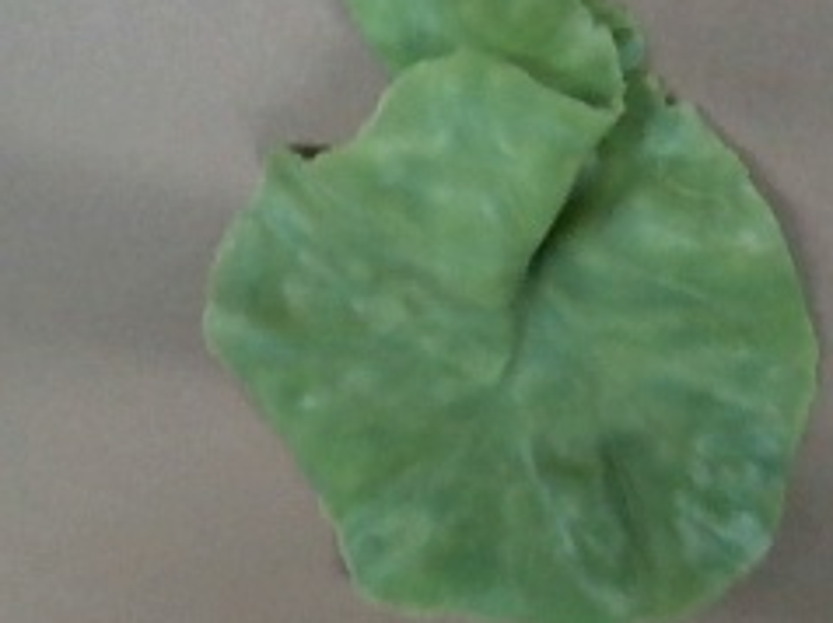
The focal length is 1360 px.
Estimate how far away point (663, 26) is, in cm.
23.9
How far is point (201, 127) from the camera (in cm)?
24.8
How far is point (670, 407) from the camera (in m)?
0.252
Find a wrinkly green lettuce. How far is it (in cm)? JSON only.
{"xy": [512, 313], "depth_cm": 24.6}
